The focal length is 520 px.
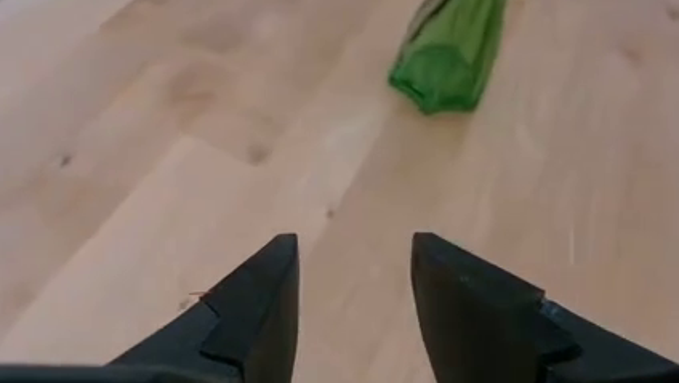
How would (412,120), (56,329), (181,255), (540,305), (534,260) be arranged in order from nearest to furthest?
(540,305) → (56,329) → (181,255) → (534,260) → (412,120)

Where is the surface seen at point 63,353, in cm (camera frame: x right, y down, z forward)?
(-11.5, 6.7, 21.0)

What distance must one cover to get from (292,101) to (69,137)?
12.6cm

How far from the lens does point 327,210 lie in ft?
0.89

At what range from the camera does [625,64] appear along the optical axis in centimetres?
38.1

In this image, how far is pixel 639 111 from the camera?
1.165 ft

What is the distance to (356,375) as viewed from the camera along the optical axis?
0.745ft

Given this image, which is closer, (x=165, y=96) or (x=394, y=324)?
(x=394, y=324)

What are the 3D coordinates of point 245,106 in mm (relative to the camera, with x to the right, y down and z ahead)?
(-55, -50, 301)

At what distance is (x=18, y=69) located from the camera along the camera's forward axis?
0.946 feet

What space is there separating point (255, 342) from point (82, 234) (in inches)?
8.20

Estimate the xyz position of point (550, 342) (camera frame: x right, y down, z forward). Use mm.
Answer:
(25, 18, 64)

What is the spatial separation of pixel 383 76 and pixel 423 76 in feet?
0.10

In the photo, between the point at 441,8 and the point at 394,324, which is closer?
the point at 394,324

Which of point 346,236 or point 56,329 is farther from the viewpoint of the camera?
point 346,236

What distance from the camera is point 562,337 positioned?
0.07 metres

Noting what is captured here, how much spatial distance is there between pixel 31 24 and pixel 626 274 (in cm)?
37.5

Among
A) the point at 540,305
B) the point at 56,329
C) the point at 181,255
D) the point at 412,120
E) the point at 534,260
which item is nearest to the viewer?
the point at 540,305

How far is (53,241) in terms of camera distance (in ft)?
0.77

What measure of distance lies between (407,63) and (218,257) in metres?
0.16

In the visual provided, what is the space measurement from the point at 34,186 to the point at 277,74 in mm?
152

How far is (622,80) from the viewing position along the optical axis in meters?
0.37

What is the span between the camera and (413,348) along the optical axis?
0.781 ft
